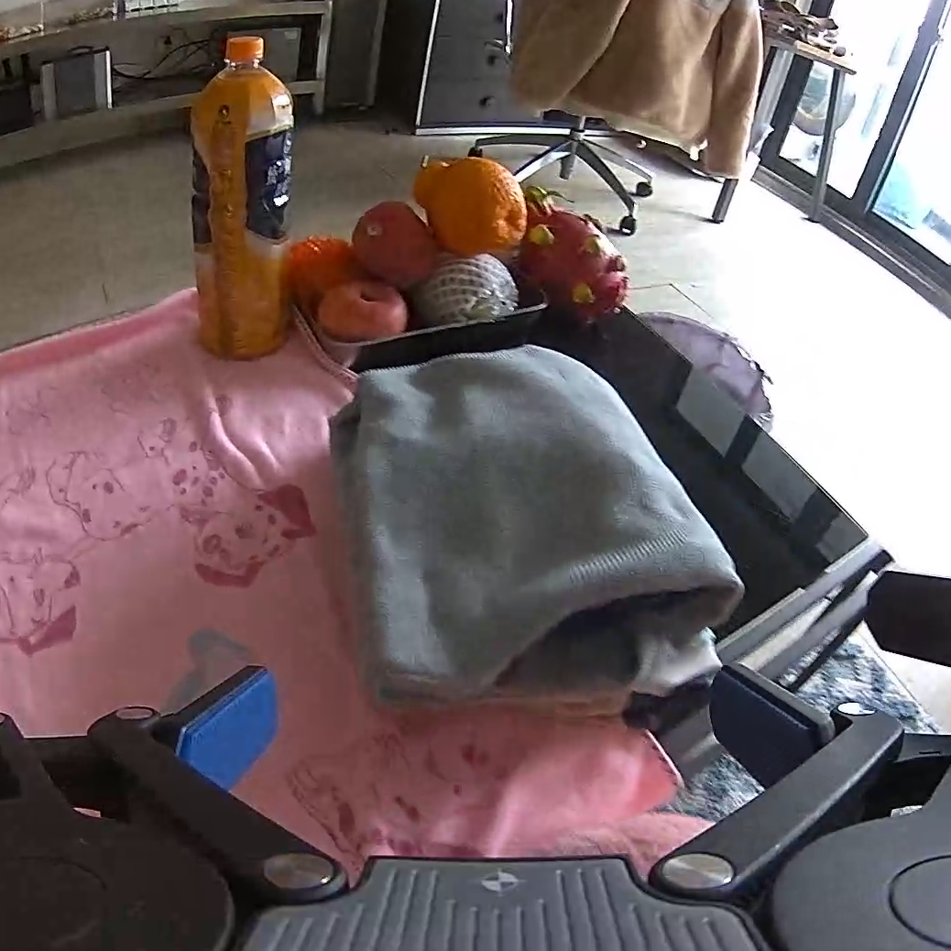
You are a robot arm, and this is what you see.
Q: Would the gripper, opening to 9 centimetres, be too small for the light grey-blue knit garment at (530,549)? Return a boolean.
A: true
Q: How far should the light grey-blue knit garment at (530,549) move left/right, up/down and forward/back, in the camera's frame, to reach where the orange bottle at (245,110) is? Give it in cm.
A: left 21.1 centimetres, up 32.5 centimetres, forward 4.7 centimetres
